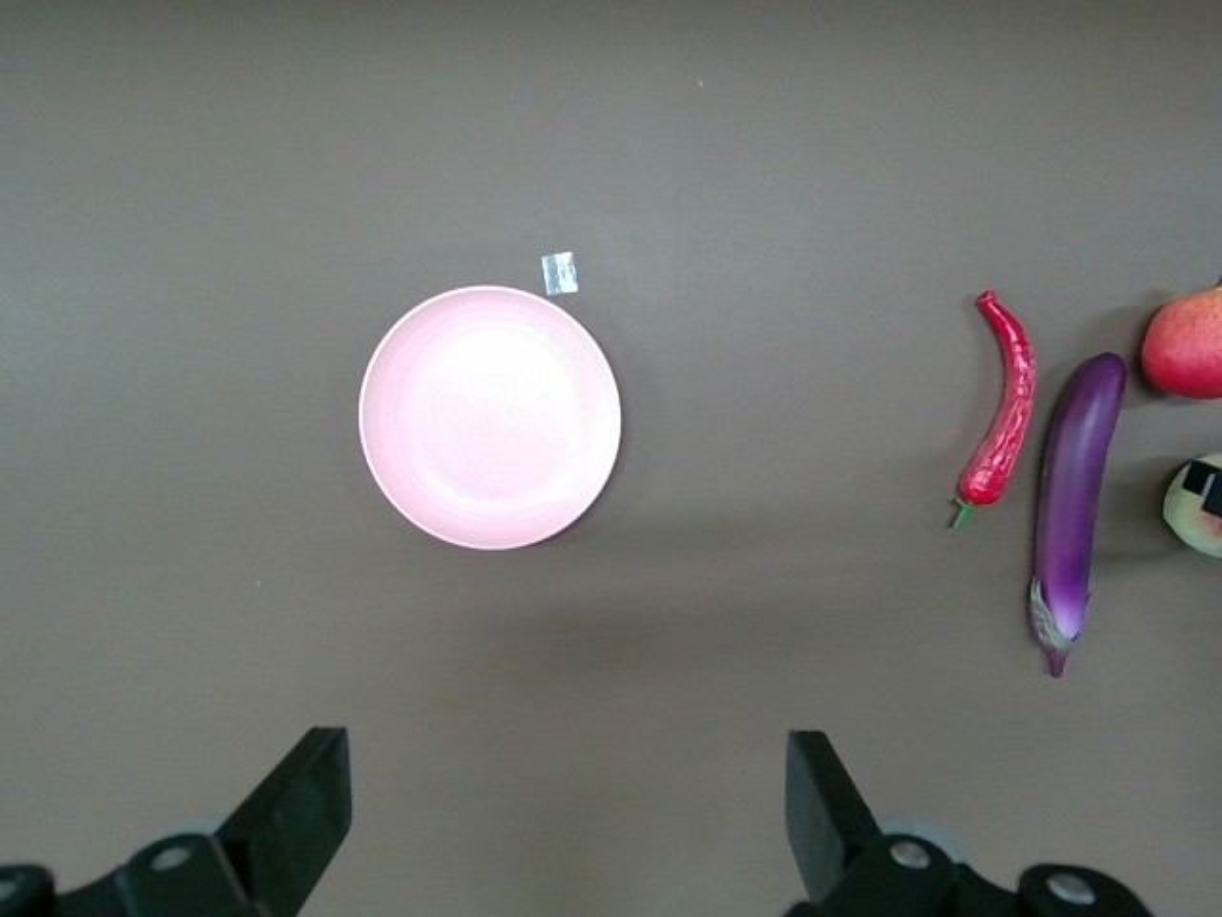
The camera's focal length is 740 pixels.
Q: Does the plate at (x=489, y=396) fit in 0.15 m of space side to side?
A: no
Q: Where along the depth axis is the eggplant at (x=1089, y=409), counting from the camera? Round it.
A: 0.52 m
Q: Tell me the distance from the camera to the plate at (x=489, y=396). Round it.
A: 0.57 m
Q: Tell me the distance from the camera to the chili at (x=986, y=476). Round it.
A: 0.54 m
